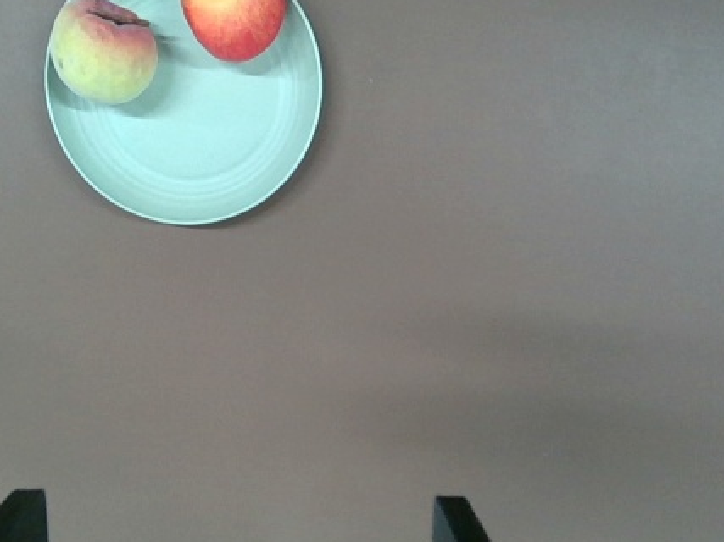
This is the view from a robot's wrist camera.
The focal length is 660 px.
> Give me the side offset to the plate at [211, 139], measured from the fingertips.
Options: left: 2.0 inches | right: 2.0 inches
left: 2.0 inches
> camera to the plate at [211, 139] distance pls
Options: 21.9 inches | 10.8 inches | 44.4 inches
21.9 inches
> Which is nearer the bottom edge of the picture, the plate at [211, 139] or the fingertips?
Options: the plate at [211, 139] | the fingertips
the fingertips
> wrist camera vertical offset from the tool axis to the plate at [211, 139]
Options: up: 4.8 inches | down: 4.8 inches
up: 4.8 inches
